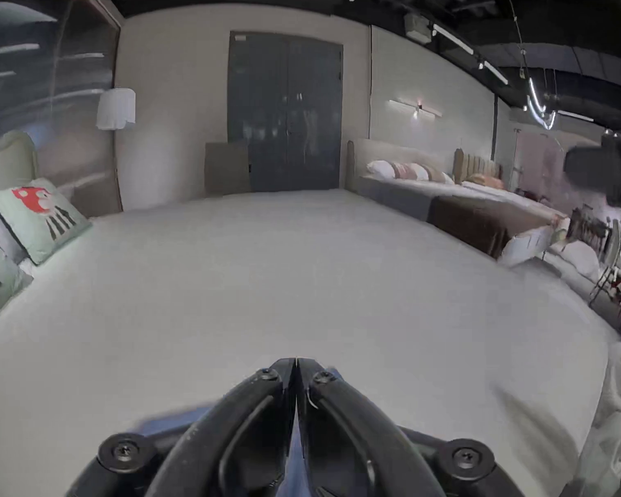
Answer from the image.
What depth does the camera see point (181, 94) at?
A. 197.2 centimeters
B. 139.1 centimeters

A

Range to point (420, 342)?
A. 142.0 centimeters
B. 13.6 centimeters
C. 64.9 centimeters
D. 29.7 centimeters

D

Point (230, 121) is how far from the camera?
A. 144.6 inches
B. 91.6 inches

B

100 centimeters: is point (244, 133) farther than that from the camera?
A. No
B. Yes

B

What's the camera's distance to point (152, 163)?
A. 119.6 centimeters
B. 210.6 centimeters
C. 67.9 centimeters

B

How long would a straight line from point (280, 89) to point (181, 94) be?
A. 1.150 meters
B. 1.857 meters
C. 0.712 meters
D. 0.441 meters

A

